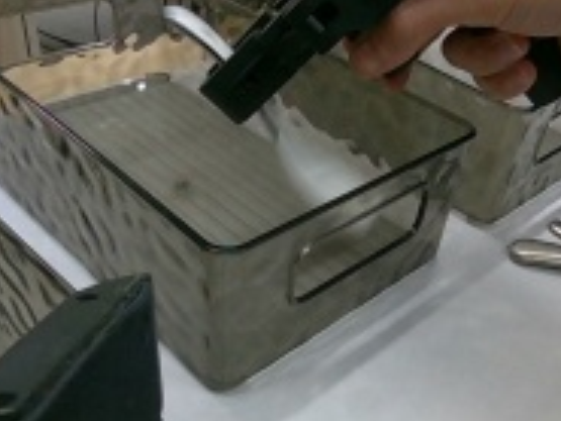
Along the camera's viewing axis, point (110,171) is 259 millimeters out.
Of the two, point (450,286) and point (259,377), the one nearest the camera is point (259,377).
In this image, the depth of point (274,189) is roughly 386 millimeters.
